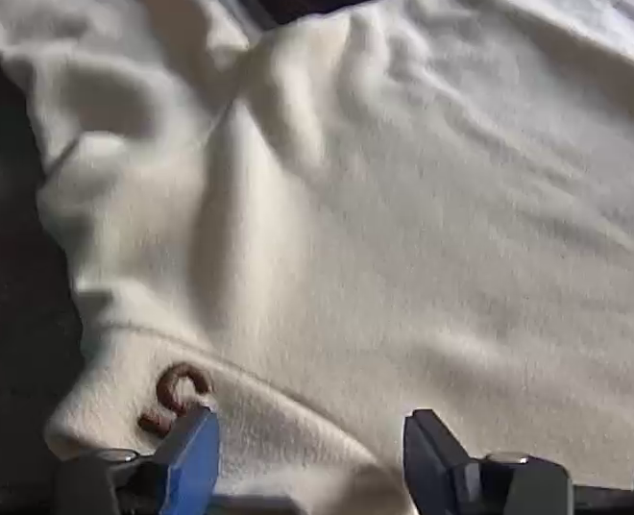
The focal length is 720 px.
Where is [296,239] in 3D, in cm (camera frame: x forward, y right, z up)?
(21.0, -0.6, 0.5)

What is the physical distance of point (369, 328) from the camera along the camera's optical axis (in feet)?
0.625

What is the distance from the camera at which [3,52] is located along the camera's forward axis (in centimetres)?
27.6

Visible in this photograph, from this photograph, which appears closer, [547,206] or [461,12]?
[547,206]

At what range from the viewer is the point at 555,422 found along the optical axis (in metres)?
0.172

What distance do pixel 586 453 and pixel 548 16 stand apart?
20.6 cm

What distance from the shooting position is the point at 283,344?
187 millimetres

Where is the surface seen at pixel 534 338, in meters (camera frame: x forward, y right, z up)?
(0.191, 0.060, -0.022)

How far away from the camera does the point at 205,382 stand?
17.3 centimetres

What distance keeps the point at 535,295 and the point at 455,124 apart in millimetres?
77

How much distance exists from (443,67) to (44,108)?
15.5 cm

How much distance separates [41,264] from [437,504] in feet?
0.539

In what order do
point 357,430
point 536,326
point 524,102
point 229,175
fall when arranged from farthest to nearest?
point 524,102
point 229,175
point 536,326
point 357,430

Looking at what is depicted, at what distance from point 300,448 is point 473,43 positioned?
7.66 inches

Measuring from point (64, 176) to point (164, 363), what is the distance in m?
0.077

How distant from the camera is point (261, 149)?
23.1cm

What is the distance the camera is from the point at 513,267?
20.8 cm

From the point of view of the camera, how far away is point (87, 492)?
8.1cm

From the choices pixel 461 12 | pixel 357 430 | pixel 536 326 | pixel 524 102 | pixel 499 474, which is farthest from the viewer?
pixel 461 12

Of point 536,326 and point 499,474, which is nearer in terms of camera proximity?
point 499,474

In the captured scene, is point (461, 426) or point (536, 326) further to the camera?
point (536, 326)

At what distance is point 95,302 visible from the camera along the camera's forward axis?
186 mm

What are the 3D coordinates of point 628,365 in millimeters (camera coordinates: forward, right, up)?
(184, 87, -30)
